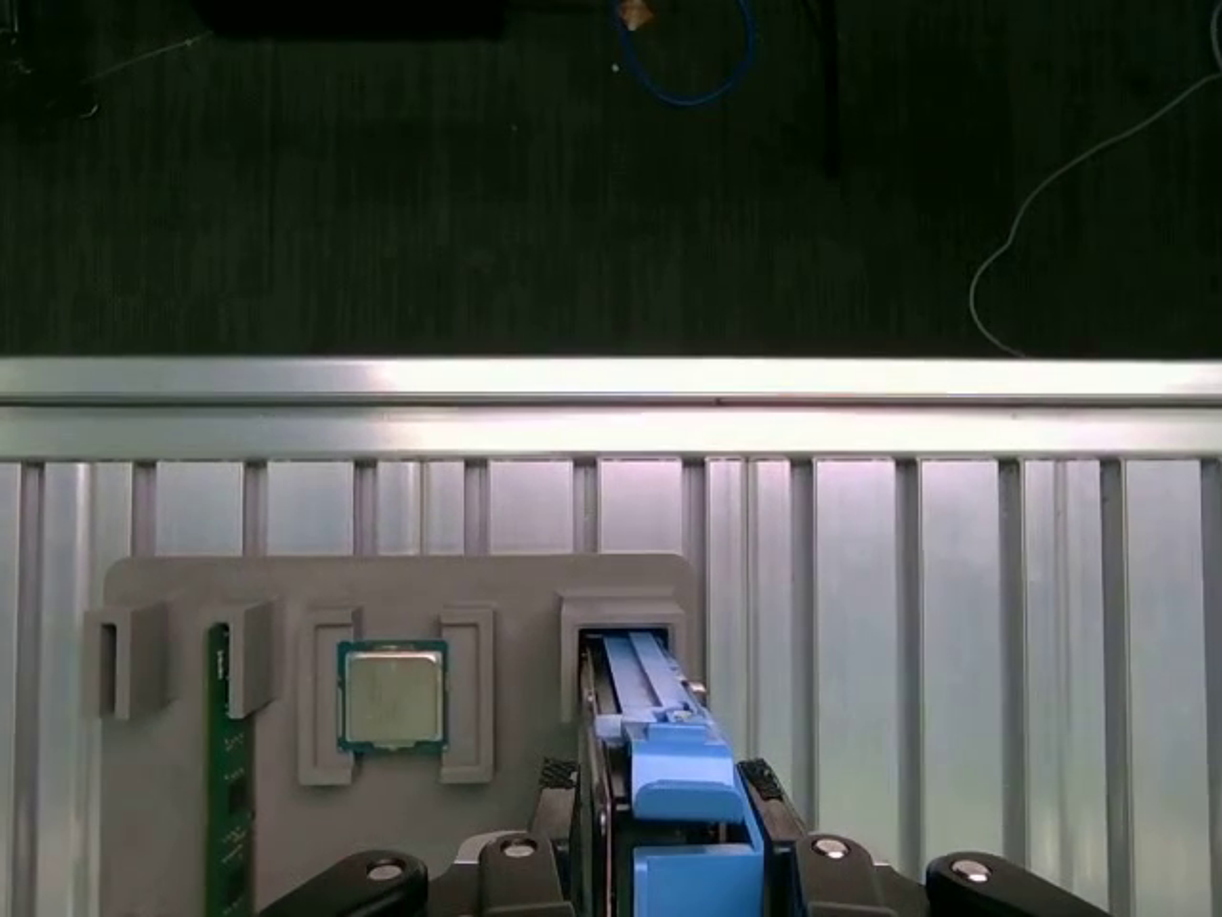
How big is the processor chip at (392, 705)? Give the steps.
True size ≈ 3.5 cm
Edges: (392, 642), (392, 749)
Size in pixels = 749 − 642 = 107 px
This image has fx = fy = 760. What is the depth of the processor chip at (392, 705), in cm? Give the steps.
Distance = focal length × true size ÷ size in pixels = 760 × 3.5 ÷ 107 = 24.9 cm
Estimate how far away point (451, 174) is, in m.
1.09
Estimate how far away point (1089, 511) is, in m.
0.28
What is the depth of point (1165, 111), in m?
1.16
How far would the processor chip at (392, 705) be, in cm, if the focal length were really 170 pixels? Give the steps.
Distance = focal length × true size ÷ size in pixels = 170 × 3.5 ÷ 107 = 5.6 cm
